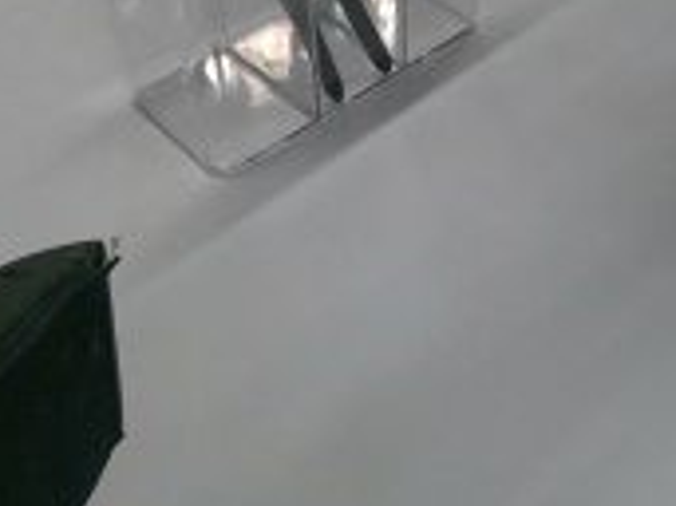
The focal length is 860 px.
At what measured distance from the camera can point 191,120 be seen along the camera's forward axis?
0.891 feet

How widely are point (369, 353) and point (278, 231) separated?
54 millimetres

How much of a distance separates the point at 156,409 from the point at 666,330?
0.473ft

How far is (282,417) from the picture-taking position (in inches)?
9.05

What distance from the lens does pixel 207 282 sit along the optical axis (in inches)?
10.26

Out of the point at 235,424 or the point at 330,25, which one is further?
the point at 330,25

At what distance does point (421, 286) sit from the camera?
25.6 cm

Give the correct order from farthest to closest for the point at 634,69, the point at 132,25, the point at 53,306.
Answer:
the point at 634,69, the point at 132,25, the point at 53,306

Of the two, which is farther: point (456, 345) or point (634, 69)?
point (634, 69)

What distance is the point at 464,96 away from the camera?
31.1 centimetres

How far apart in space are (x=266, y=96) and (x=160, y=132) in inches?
1.83

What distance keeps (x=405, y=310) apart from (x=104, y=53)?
0.548 feet

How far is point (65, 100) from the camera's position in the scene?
0.318 metres

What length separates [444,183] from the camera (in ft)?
0.929

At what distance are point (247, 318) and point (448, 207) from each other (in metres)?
0.075

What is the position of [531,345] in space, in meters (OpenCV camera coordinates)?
(0.055, 0.026, 0.241)

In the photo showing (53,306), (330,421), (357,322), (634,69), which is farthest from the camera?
(634,69)

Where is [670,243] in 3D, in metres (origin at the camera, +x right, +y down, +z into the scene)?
(0.104, -0.003, 0.262)

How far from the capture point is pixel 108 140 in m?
0.303

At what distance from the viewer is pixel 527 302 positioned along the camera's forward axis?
25.1 centimetres

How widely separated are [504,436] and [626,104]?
5.66 inches

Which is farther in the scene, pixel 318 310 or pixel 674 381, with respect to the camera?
pixel 318 310

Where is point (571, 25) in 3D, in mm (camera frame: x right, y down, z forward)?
(93, -91, 337)
